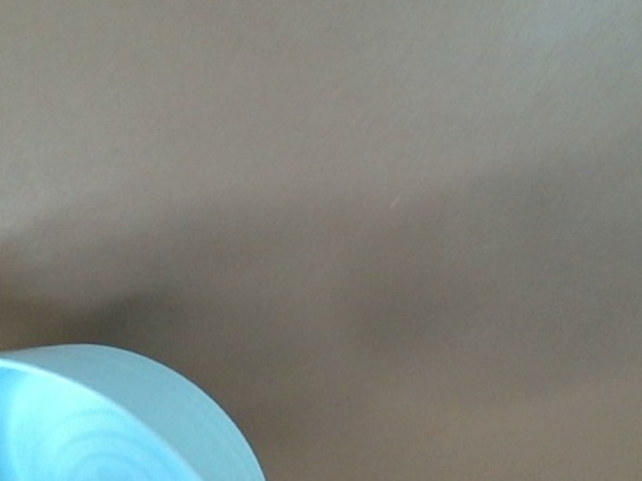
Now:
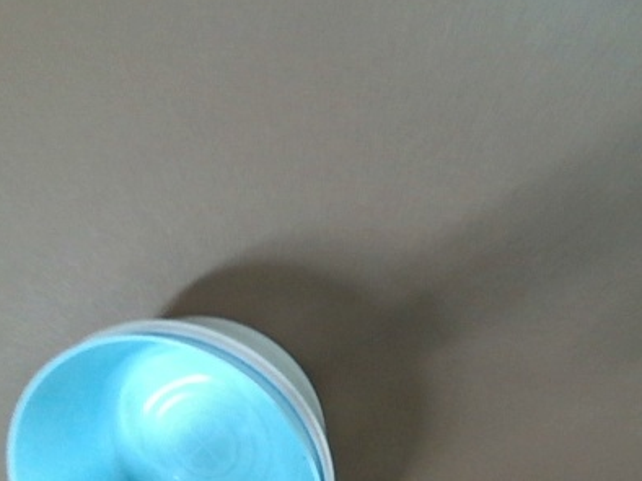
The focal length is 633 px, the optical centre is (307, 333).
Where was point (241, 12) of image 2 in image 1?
[0, 148]
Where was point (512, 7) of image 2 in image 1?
[156, 198]
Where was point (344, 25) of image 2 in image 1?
[61, 177]
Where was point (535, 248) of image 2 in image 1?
[153, 336]
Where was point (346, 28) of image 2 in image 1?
[61, 179]
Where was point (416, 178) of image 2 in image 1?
[90, 277]
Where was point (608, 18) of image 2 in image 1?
[207, 222]
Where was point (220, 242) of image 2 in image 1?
out of view
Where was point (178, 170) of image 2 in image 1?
out of view
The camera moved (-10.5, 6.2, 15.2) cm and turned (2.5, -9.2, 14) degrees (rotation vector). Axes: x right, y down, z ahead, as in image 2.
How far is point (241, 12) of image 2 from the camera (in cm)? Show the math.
Same point in image 1: (0, 148)
Lens distortion: small
With the camera's turn undone = (0, 148) rotated by (-2.5, 9.2, -14) degrees = (90, 250)
Shift in y = 250 - 12 = 238 px
Pixels from centre = 250 - 333 = -83 px
Depth = (focal length · move down - pixels from centre · move ahead) / shift = (633 · 6.2 - (-83) · 15.2) / 238 = (3924.6 - (-1261.6)) / 238 = 5186.2 / 238 = 21.8 cm
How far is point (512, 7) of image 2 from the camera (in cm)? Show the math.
Same point in image 1: (156, 198)
Lens distortion: small
With the camera's turn undone = (156, 198) rotated by (-2.5, 9.2, -14) degrees = (236, 257)
Shift in x = 236 - 512 = -276 px
Pixels from centre = 236 - 307 = -71 px
Depth = (focal length · move right - pixels from centre · move ahead) / shift = (633 · (-10.5) - (-71) · 15.2) / (-276) = (-6646.5 - (-1079.2)) / (-276) = -5567.3 / (-276) = 20.2 cm
